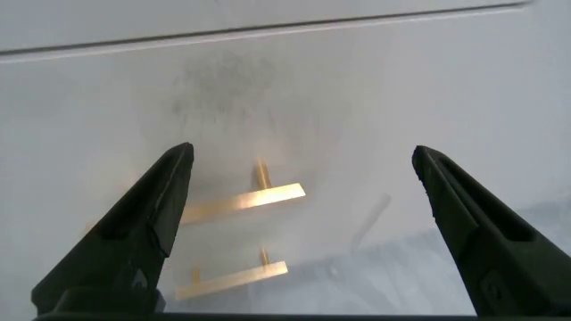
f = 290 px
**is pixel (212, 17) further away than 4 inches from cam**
yes

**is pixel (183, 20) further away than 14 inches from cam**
no

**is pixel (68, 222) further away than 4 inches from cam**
yes

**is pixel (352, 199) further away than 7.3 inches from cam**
yes

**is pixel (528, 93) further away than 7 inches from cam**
yes

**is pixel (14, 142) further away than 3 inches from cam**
yes

